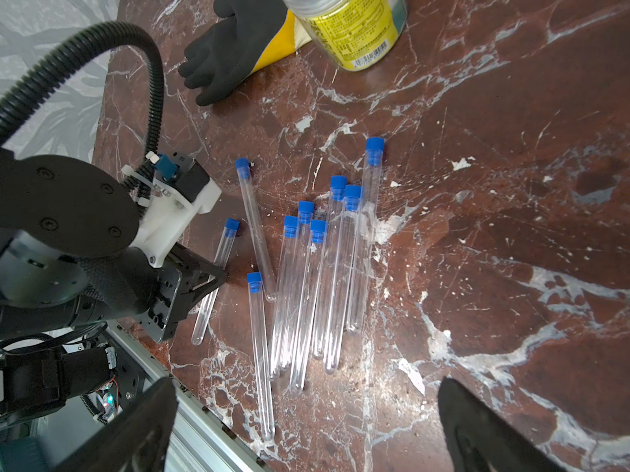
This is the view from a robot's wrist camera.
(1) Depth to the blue stoppers at (375, 148), please. (in mm)
If something is missing from the image, reply "missing".
Solution: Approximately 230 mm.
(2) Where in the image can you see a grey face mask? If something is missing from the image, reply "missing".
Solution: missing
